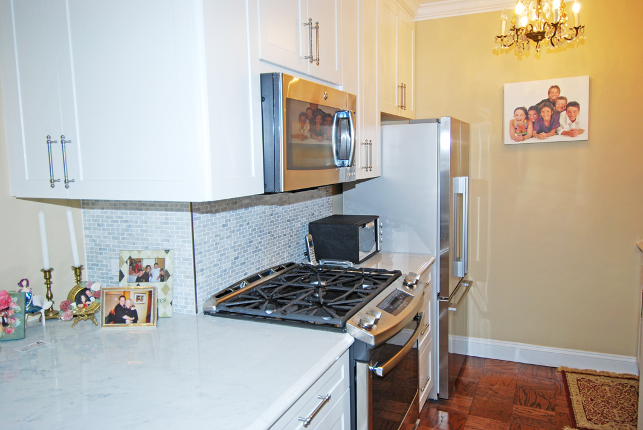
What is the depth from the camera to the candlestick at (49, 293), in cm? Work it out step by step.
Edges: (48, 268), (52, 318)
Physical size parallel to the image plane ≈ 19.4 cm
Size in the image = √((52 − 48)² + (318 − 268)²) = 50 px
Focal length ≈ 480 px
Depth = focal length × physical size ÷ size in the image = 480 × 19.4 ÷ 50 = 186.2 cm
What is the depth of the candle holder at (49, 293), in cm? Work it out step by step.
Edges: (47, 268), (52, 318)
Physical size parallel to the image plane ≈ 19.5 cm
Size in the image = √((52 − 47)² + (318 − 268)²) = 50 px
Depth = focal length × physical size ÷ size in the image = 480 × 19.5 ÷ 50 = 187.2 cm
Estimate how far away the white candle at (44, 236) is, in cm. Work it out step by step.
Edges: (40, 210), (47, 269)
Physical size parallel to the image plane ≈ 22.6 cm
Size in the image = √((47 − 40)² + (269 − 210)²) = 59 px
Depth = focal length × physical size ÷ size in the image = 480 × 22.6 ÷ 59 = 183.9 cm
